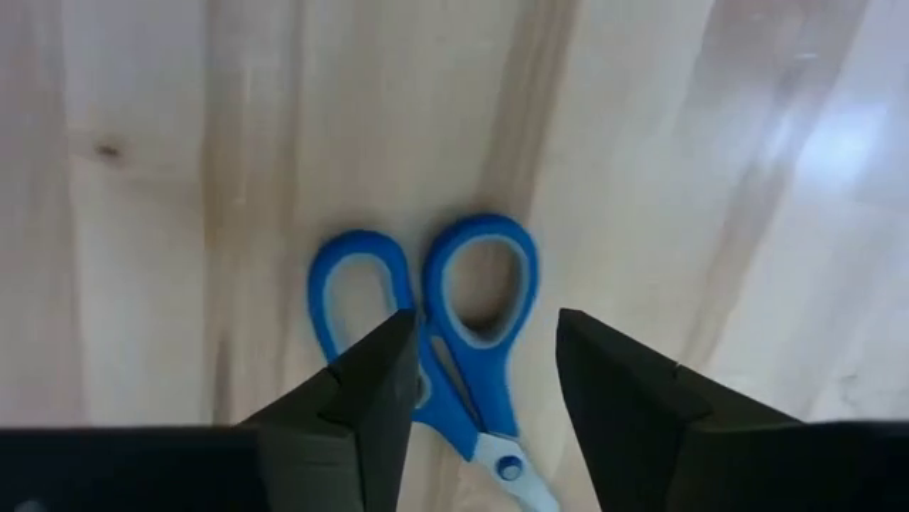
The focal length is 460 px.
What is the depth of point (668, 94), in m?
0.148
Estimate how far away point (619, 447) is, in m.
0.077
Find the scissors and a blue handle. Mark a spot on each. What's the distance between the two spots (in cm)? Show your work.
Scissors: pixel (480, 435), depth: about 16.6 cm
Blue handle: pixel (480, 354), depth: about 15.5 cm
Gap in the image plane: about 3.2 cm
Depth gap = 16.6 - 15.5 = 1.1 cm
Straight-line distance = sqrt(gap in the image plane^2 + depth gap^2) = sqrt(3.2^2 + 1.1^2) = 3.4 cm
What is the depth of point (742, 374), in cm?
20.0
